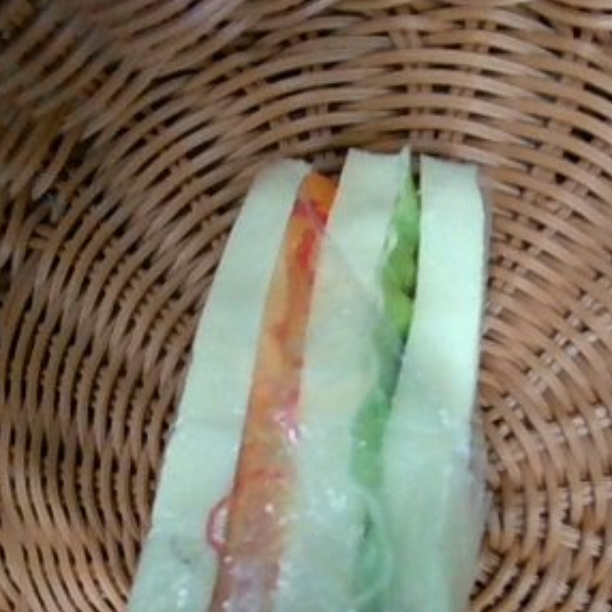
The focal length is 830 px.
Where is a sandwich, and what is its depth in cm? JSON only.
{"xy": [315, 576], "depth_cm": 13.1}
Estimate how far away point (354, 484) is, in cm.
13.6
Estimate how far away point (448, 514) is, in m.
0.136
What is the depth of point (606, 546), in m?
0.194
